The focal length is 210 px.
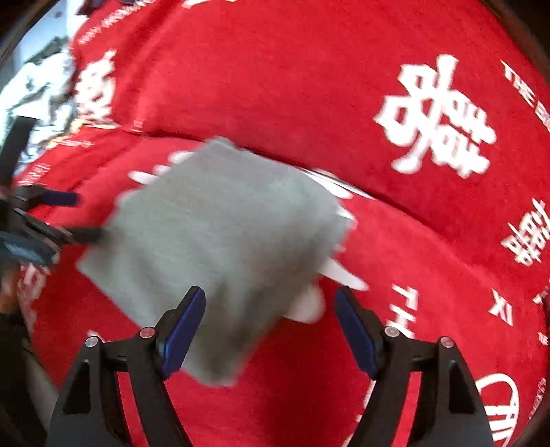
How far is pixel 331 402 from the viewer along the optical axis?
139 millimetres

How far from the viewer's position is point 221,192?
0.267 metres

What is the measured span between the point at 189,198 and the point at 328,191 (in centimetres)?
19.6

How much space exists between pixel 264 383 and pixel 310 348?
0.174ft

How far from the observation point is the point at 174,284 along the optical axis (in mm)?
186

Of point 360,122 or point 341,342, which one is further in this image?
point 360,122

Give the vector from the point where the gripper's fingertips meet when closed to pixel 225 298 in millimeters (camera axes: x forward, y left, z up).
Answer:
(60, 43, -23)

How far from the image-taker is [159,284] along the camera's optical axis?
0.597 ft

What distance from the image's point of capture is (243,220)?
245 mm

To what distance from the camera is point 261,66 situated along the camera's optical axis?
232mm

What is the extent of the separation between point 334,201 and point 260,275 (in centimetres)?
15.9

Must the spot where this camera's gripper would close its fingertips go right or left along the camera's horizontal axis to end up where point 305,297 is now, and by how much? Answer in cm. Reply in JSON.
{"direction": "right", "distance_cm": 3.5}

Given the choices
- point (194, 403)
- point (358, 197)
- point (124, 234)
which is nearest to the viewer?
point (194, 403)

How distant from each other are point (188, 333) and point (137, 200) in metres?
0.226

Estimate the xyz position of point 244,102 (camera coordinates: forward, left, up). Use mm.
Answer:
(274, 38, 200)

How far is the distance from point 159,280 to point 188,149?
0.303 metres

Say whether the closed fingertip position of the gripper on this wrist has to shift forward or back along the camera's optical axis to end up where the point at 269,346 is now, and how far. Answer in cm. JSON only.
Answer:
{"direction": "forward", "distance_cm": 4.1}

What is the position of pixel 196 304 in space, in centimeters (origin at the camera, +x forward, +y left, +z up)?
(10.0, 3.8, -3.6)

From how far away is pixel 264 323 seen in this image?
0.600ft

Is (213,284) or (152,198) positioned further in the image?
(152,198)

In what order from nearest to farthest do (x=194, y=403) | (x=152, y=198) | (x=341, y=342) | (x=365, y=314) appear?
(x=365, y=314) → (x=194, y=403) → (x=341, y=342) → (x=152, y=198)

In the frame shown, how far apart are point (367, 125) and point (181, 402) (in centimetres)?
36.6

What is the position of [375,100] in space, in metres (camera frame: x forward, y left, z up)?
(0.206, -0.134, 0.171)

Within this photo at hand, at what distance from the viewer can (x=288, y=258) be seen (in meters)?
0.224

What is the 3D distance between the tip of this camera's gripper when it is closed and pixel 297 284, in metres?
0.086

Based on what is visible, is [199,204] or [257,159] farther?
[257,159]

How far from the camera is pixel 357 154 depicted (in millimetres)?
262
